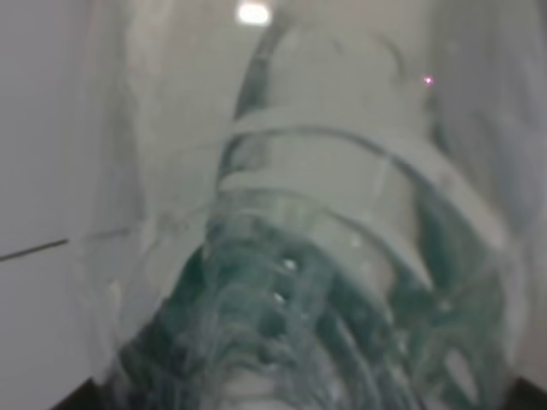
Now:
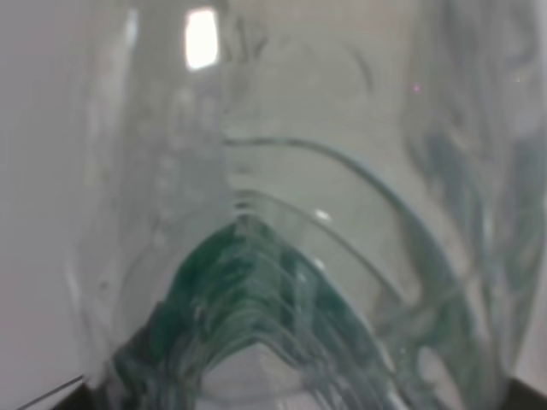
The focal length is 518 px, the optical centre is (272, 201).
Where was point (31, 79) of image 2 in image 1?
out of view
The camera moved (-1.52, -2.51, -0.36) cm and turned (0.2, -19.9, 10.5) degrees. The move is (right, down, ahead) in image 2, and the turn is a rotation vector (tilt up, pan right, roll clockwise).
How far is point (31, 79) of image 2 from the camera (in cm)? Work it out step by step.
Match in image 1: out of view, so can't triangulate
Depth ≈ 31.3 cm
